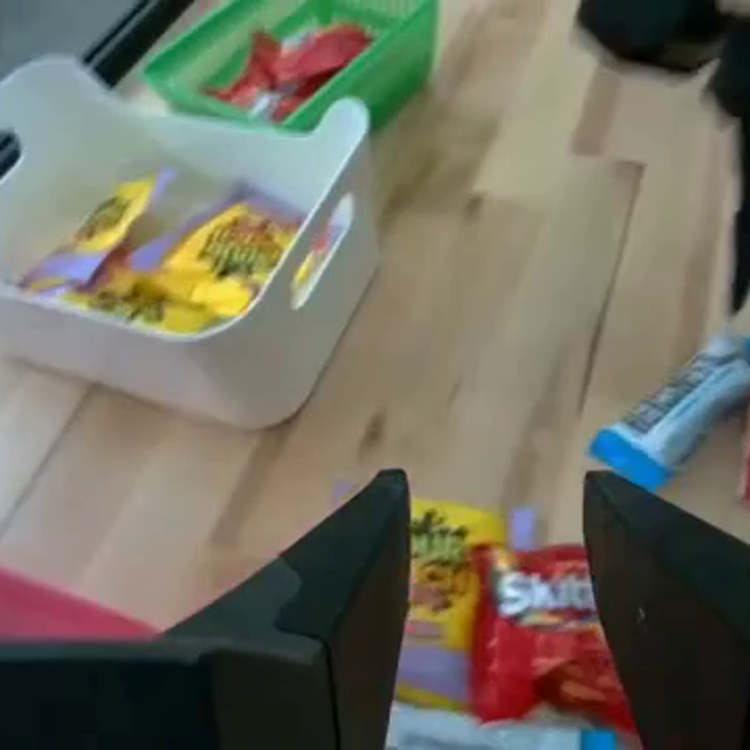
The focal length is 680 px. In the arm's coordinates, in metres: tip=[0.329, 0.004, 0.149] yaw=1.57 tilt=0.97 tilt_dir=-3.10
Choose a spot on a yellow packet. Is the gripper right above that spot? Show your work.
Yellow packet: at (442, 561)
Spot straight below the gripper: (497, 678)
Offset right in the picture: about -0.018 m
Offset up in the picture: about 0.042 m
Picture right, in the arm's axes = (cos(yaw), sin(yaw)) = (cos(1.57), sin(1.57)) = (0.001, 1.000)
Picture up, in the arm's axes = (-sin(yaw), cos(yaw)) = (-1.000, 0.001)
Move = offset right * picture right + offset up * picture up = -0.018 * (0.001, 1.000) + 0.042 * (-1.000, 0.001) = (-0.042, -0.018) m
Target = tip + move = (0.329, 0.004) + (-0.042, -0.018) = (0.287, -0.014) m
Length of the move = sqrt((-0.042)^2 + (-0.018)^2) = 0.046 m
Lined up (within 0.02 m)? 0.046 >= 0.02, so no
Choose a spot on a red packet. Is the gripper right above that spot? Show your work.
Red packet: at (546, 623)
Spot straight below the gripper: (497, 678)
Offset right in the picture: about 0.017 m
Offset up in the picture: about 0.017 m
Picture right, in the arm's axes = (cos(yaw), sin(yaw)) = (cos(1.57), sin(1.57)) = (0.001, 1.000)
Picture up, in the arm's axes = (-sin(yaw), cos(yaw)) = (-1.000, 0.001)
Move = offset right * picture right + offset up * picture up = 0.017 * (0.001, 1.000) + 0.017 * (-1.000, 0.001) = (-0.017, 0.017) m
Target = tip + move = (0.329, 0.004) + (-0.017, 0.017) = (0.312, 0.021) m
Length of the move = sqrt((-0.017)^2 + 0.017^2) = 0.024 m
Lined up (within 0.02 m)? 0.024 >= 0.02, so no
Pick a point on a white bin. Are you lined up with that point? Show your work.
White bin: at (78, 313)
Spot straight below the gripper: (497, 678)
Offset right in the picture: about -0.145 m
Offset up in the picture: about 0.112 m
Picture right, in the arm's axes = (cos(yaw), sin(yaw)) = (cos(1.57), sin(1.57)) = (0.001, 1.000)
Picture up, in the arm's axes = (-sin(yaw), cos(yaw)) = (-1.000, 0.001)
Move = offset right * picture right + offset up * picture up = -0.145 * (0.001, 1.000) + 0.112 * (-1.000, 0.001) = (-0.112, -0.145) m
Target = tip + move = (0.329, 0.004) + (-0.112, -0.145) = (0.217, -0.141) m
Length of the move = sqrt((-0.112)^2 + (-0.145)^2) = 0.183 m
Lined up (within 0.02 m)? 0.183 >= 0.02, so no
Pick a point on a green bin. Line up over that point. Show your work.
Green bin: at (369, 61)
Spot straight below the gripper: (497, 678)
Offset right in the picture: about -0.054 m
Offset up in the picture: about 0.305 m
Picture right, in the arm's axes = (cos(yaw), sin(yaw)) = (cos(1.57), sin(1.57)) = (0.001, 1.000)
Picture up, in the arm's axes = (-sin(yaw), cos(yaw)) = (-1.000, 0.001)
Move = offset right * picture right + offset up * picture up = -0.054 * (0.001, 1.000) + 0.305 * (-1.000, 0.001) = (-0.305, -0.054) m
Target = tip + move = (0.329, 0.004) + (-0.305, -0.054) = (0.024, -0.050) m
Length of the move = sqrt((-0.305)^2 + (-0.054)^2) = 0.310 m
Lined up before moving (within 0.02 m)? 0.310 >= 0.02, so no
